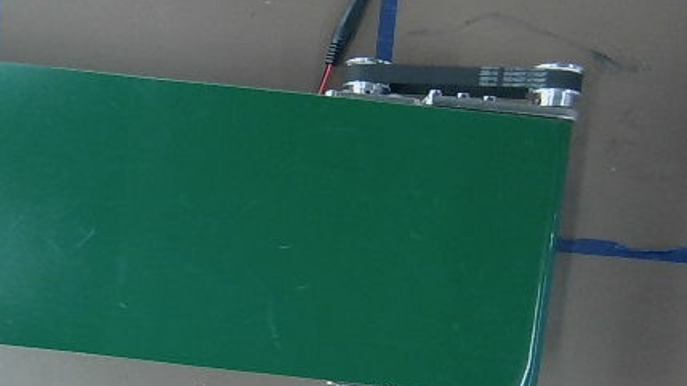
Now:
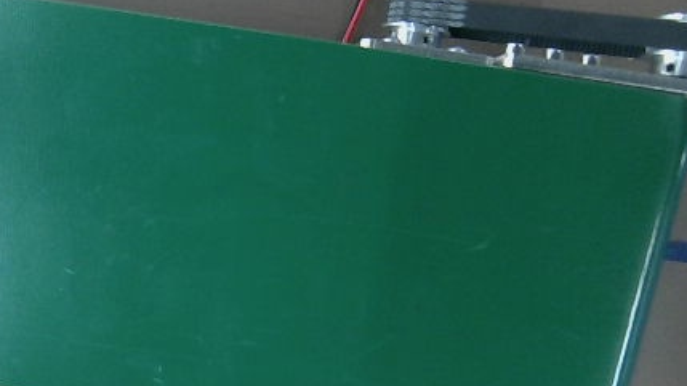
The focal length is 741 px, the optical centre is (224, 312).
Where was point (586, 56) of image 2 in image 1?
[486, 96]
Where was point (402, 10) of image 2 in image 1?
[354, 72]
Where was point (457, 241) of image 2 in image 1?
[405, 229]
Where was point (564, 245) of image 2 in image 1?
[483, 229]
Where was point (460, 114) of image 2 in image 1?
[399, 139]
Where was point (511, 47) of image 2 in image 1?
[432, 92]
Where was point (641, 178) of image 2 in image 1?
[533, 178]
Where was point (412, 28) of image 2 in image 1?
[363, 85]
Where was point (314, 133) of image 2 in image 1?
[297, 156]
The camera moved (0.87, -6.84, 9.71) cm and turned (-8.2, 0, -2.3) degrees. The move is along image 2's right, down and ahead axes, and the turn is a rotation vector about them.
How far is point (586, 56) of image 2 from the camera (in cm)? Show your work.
Same point in image 1: (486, 96)
Lens distortion: small
Corrected for the turn = (486, 96) rotated by (8.2, 0, 2.3) degrees = (511, -13)
Parallax in x = 511 - 586 = -75 px
Pixels from centre = 511 - 224 = 287 px
Depth = (focal length * move right - pixels from centre * move ahead) / parallax = (741 * 0.87 - 287 * 9.71) / (-75) = (644.67 - 2786.77) / (-75) = -2142.1 / (-75) = 28.6 cm
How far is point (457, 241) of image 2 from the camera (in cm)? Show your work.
Same point in image 1: (405, 229)
Lens distortion: small
Corrected for the turn = (405, 229) rotated by (8.2, 0, 2.3) degrees = (415, 127)
Parallax in y = 127 - 241 = -114 px
Pixels from centre = 127 - 312 = -185 px
Depth = (focal length * move down - pixels from centre * move ahead) / parallax = (741 * (-6.84) - (-185) * 9.71) / (-114) = (-5068.44 - (-1796.35)) / (-114) = -3272.09 / (-114) = 28.7 cm
